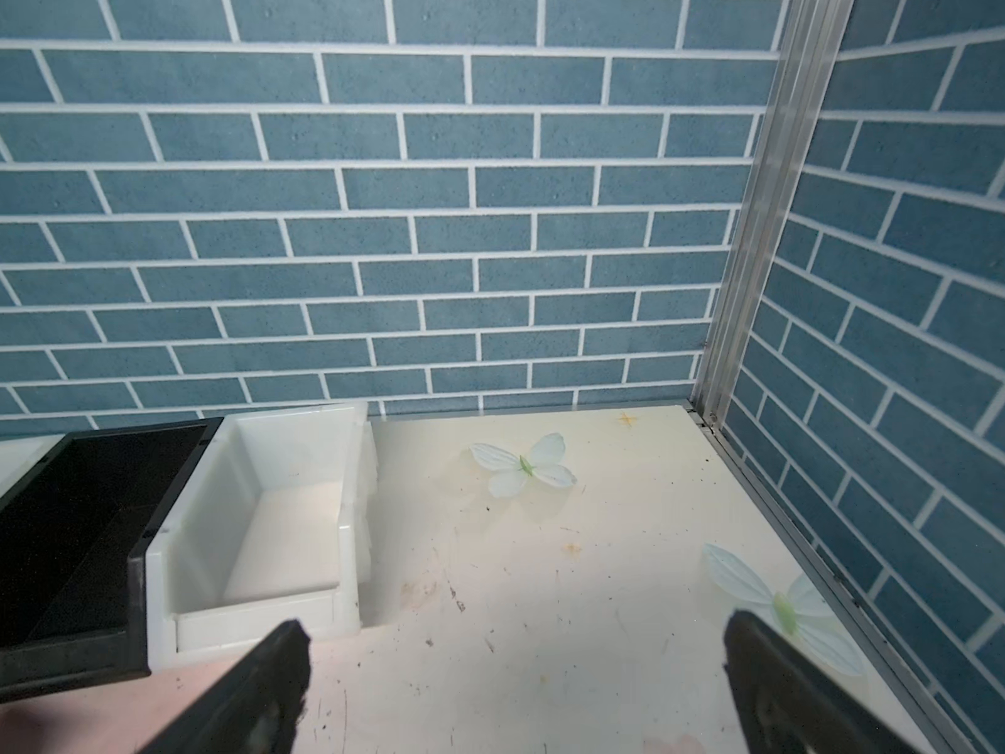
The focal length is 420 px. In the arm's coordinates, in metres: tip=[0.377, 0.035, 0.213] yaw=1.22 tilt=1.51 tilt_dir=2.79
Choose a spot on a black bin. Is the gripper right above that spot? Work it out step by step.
Black bin: at (24, 608)
Going straight down, the gripper lands: below the image
Gap right in the image ≈ -0.343 m
Gap up in the image ≈ 0.127 m
Image right, in the arm's axes = (cos(yaw), sin(yaw)) = (cos(1.22), sin(1.22)) = (0.344, 0.939)
Image up, in the arm's axes = (-sin(yaw), cos(yaw)) = (-0.939, 0.344)
Move = gap right * image right + gap up * image up = -0.343 * (0.344, 0.939) + 0.127 * (-0.939, 0.344) = (-0.237, -0.278) m
New position = tip + move = (0.377, 0.035) + (-0.237, -0.278) = (0.140, -0.243) m
Length of the move = sqrt((-0.237)^2 + (-0.278)^2) = 0.365 m
Lined up (within 0.02 m)? 0.365 >= 0.02, so no
